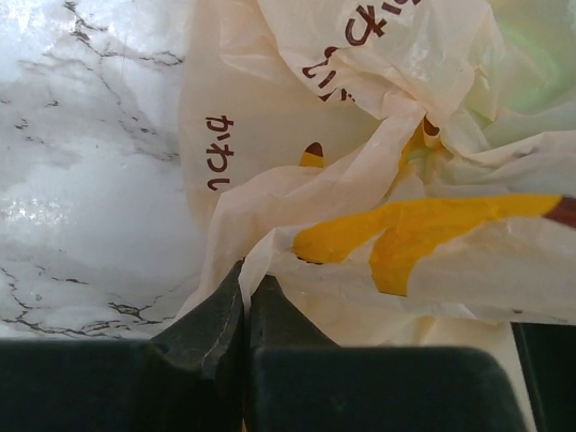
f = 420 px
Is there a plastic bag in view? Answer yes or no.
Answer:
Yes.
